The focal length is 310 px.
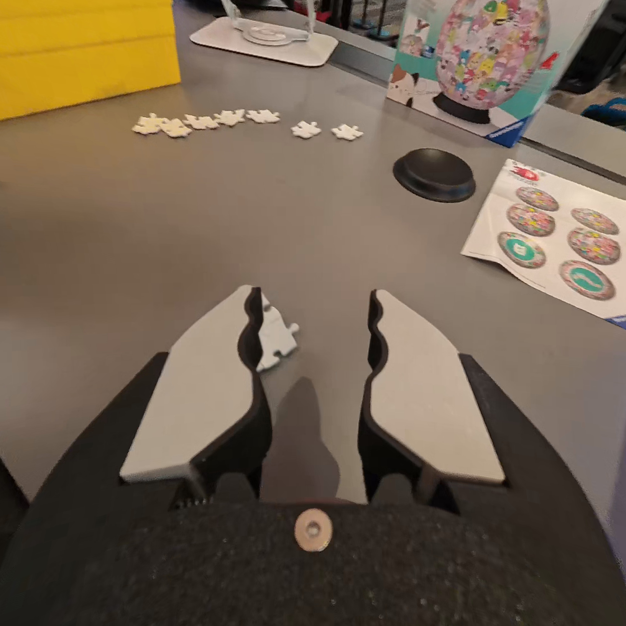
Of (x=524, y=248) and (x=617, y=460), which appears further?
(x=524, y=248)

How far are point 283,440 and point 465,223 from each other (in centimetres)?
26.0

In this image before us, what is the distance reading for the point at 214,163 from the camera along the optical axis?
0.318m

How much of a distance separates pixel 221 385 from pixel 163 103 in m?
0.438

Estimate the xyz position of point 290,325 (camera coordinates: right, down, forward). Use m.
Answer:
(-0.016, 0.009, 0.214)

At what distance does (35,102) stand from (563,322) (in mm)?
547

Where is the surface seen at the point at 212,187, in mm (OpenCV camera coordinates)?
(-95, -119, 295)

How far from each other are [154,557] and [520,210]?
380 mm

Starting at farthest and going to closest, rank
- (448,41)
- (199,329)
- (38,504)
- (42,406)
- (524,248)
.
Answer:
(448,41)
(524,248)
(42,406)
(199,329)
(38,504)

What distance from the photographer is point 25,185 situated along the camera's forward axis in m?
0.272

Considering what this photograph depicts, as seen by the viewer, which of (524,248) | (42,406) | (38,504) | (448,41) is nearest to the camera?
(38,504)

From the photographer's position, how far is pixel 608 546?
50 millimetres

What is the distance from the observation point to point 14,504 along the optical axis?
152 millimetres

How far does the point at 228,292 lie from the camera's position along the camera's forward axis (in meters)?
0.226

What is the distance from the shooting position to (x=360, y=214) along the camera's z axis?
0.291m

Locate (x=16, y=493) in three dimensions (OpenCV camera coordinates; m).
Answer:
(-0.147, 0.090, 0.154)

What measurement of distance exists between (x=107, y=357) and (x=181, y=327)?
4.5cm

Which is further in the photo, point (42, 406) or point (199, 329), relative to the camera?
point (42, 406)

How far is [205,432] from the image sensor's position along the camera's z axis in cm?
6.8

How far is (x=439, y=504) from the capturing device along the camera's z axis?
0.206ft

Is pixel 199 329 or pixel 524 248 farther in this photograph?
pixel 524 248

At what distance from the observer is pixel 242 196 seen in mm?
291

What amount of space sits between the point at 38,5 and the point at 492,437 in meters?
0.476
